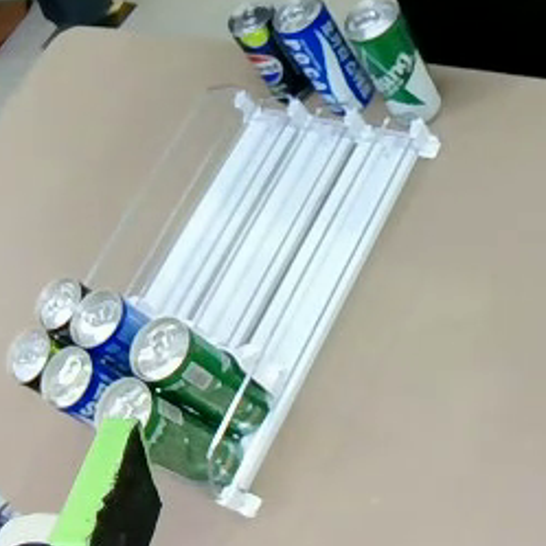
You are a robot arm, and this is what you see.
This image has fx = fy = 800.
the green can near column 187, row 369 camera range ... 0.553 meters
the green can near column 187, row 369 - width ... 0.050 meters
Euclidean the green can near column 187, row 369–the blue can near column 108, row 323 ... 0.086 meters
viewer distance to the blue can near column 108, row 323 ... 0.591 meters
